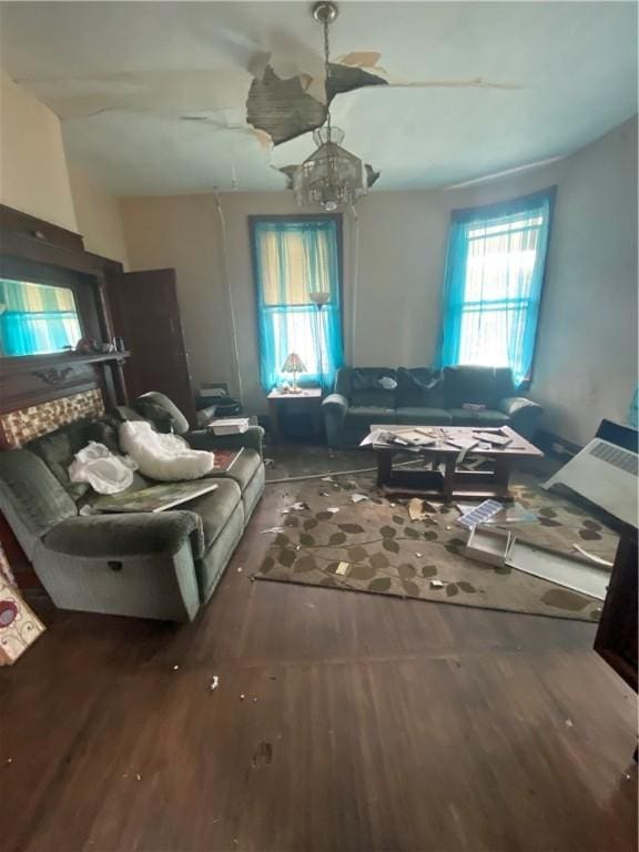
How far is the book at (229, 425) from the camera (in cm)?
278.1
